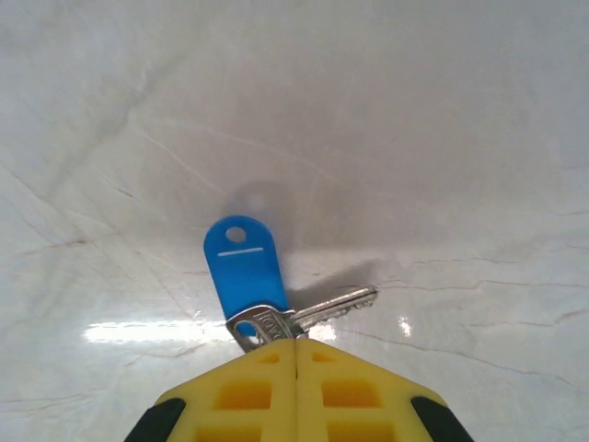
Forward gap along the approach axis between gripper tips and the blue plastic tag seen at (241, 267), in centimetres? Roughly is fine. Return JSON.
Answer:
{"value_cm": 3}
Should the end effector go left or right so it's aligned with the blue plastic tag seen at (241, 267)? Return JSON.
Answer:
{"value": "left"}
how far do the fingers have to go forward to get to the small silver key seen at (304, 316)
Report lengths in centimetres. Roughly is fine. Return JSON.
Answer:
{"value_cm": 3}
